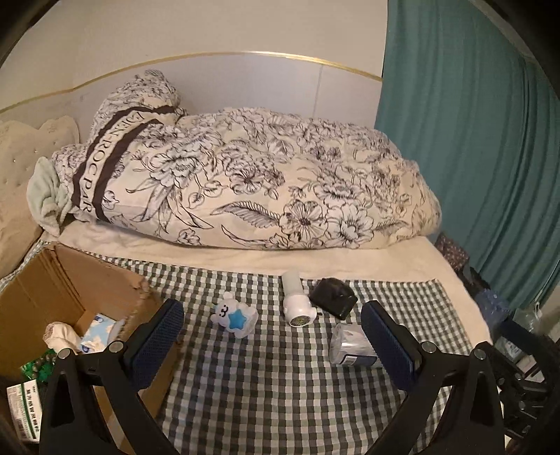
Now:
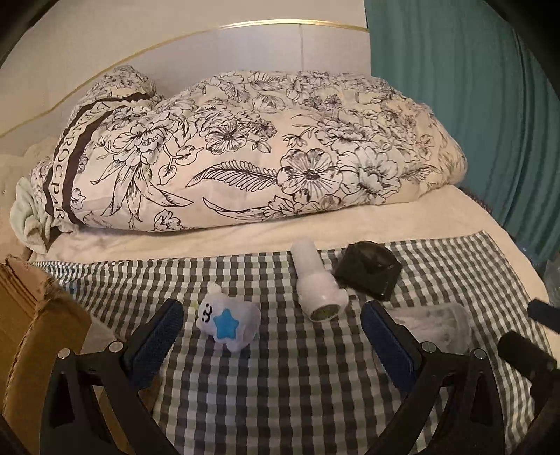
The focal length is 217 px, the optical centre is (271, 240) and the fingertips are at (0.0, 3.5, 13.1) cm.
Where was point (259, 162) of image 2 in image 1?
[268, 206]
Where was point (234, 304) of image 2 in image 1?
[244, 307]
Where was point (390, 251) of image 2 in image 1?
[350, 287]
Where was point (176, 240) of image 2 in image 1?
[191, 252]
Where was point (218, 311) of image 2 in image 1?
[232, 310]
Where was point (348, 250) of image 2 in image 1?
[321, 282]
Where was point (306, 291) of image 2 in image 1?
[289, 305]
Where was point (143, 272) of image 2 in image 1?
[167, 274]
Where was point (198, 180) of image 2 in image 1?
[220, 212]
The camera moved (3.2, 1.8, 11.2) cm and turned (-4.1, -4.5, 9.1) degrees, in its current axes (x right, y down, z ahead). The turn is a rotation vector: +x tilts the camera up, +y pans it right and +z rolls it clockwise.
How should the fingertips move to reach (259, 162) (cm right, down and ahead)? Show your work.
Same point in image 1: (268, 206)
Lens distortion: too large to triangulate
Depth by eye ≈ 31.3 cm
Right of the camera ≈ -1.8 cm
Down from the camera ≈ -11.7 cm
From the fingertips = (right, down, depth) - fingertips = (-1.8, -11.7, 31.3) - (0.0, 3.5, 13.1) = (-1.8, -15.2, 18.2) cm
Between the fingers? no
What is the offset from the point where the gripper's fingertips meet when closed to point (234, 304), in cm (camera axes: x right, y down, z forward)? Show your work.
Same point in image 1: (244, 307)
Lens distortion: small
Corrected for the turn = (244, 307) rotated by (4.1, 4.5, -9.1) degrees = (271, 292)
Parallax in x = 271 - 234 = 37 px
Pixels from centre = 271 - 271 = 0 px
Depth = (focal length × move right - pixels from centre × move ahead) / parallax = (217 × 3.2 - 0 × 11.2) / 37 = (694.4 - 0) / 37 = 694.4 / 37 = 18.8 cm
Right of the camera ≈ -3.4 cm
Down from the camera ≈ 5.8 cm
From the fingertips = (right, down, depth) - fingertips = (-3.4, 5.8, 18.8) - (0.0, 3.5, 13.1) = (-3.4, 2.3, 5.7) cm
Between the fingers? no
